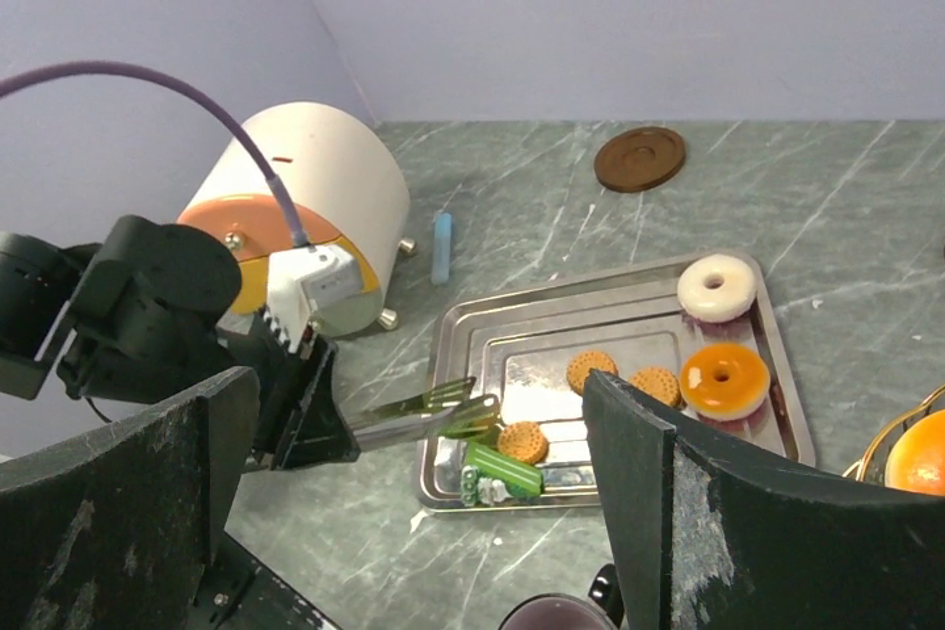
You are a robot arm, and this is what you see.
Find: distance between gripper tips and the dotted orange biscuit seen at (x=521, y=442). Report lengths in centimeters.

around 41.6 cm

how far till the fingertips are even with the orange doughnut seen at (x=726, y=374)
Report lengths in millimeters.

around 191 mm

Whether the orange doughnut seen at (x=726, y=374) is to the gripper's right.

yes

